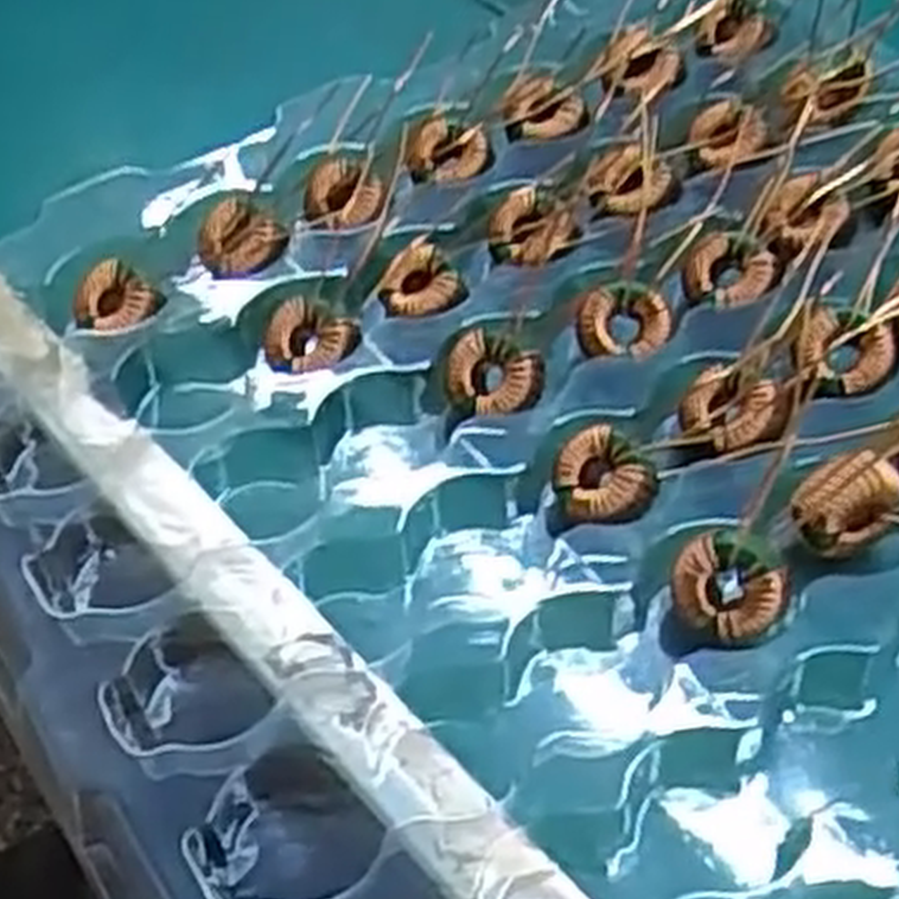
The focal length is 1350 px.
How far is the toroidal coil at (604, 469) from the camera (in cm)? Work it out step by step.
Edge pixels: (549, 477), (659, 477)
Physical span ≈ 2.3 cm
Span in the image = 659 − 549 = 110 px
Depth = focal length × physical span / span in the image = 1350 × 2.3 / 110 = 28.2 cm
